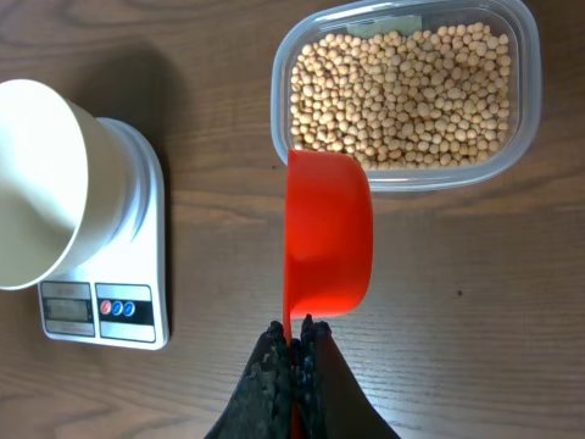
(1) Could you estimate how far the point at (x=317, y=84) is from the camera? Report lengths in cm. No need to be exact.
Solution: about 27 cm
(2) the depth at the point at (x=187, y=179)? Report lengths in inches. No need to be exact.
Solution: about 15 in
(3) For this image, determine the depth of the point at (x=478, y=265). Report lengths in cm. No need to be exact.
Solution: about 29 cm
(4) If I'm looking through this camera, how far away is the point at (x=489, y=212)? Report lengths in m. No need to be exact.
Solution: about 0.29 m
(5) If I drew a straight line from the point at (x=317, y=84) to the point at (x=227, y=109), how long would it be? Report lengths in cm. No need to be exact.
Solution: about 12 cm
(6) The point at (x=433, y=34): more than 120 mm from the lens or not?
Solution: yes
